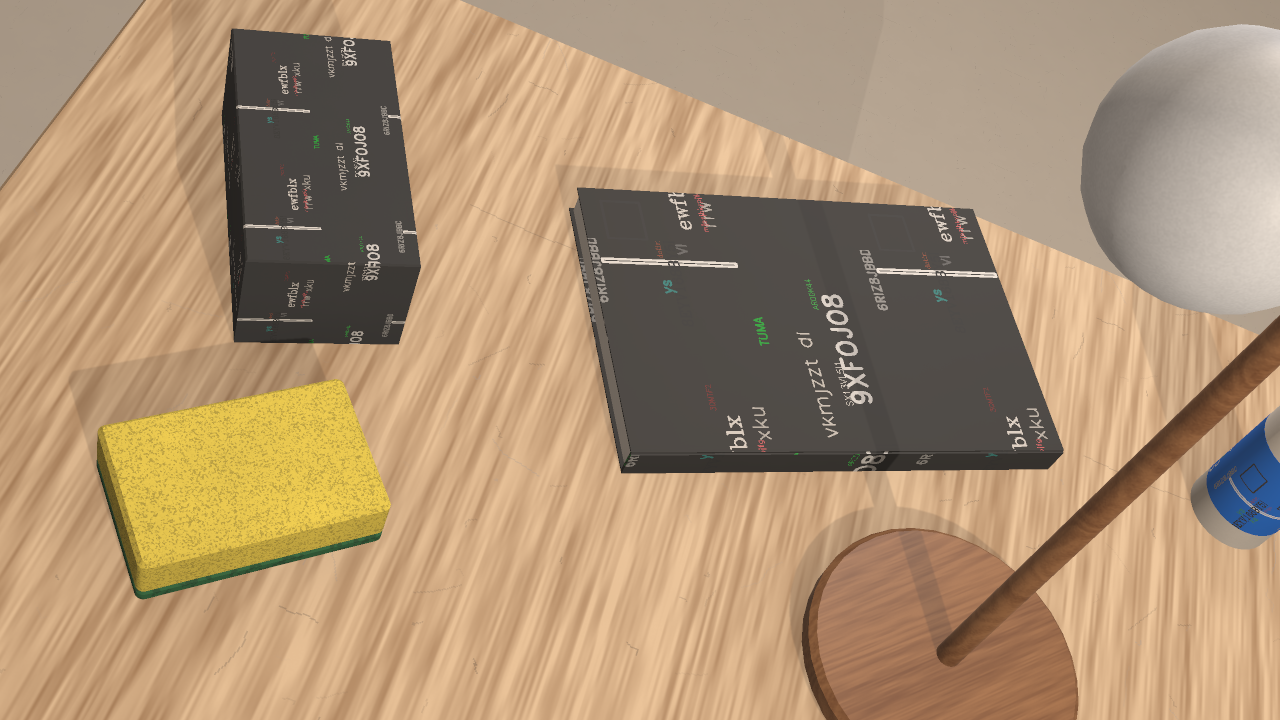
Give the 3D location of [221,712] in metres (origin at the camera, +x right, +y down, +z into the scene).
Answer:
(-0.163, 0.137, 0.606)

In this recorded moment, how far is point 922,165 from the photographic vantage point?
2.309 metres

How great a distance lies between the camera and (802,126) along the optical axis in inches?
89.83

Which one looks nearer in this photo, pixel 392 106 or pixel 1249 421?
pixel 392 106

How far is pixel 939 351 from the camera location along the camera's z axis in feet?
2.638

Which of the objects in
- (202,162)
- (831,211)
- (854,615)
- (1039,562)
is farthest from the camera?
(831,211)

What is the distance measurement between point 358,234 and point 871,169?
1670 millimetres

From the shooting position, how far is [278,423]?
0.653 meters

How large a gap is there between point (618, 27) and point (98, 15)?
72.6 cm

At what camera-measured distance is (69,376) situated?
2.200 ft

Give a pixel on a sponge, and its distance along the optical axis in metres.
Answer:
[239,486], 0.631 metres

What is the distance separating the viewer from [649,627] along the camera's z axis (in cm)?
68.3

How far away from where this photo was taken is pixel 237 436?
25.36 inches

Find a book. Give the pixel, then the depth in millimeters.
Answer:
[804,337], 783 millimeters

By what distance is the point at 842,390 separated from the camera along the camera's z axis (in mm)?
770

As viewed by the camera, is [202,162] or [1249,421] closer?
[202,162]

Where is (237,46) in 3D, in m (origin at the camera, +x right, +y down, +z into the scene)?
(-0.188, -0.146, 0.725)

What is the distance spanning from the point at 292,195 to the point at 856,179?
34.4 cm

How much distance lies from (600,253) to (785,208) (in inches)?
4.56
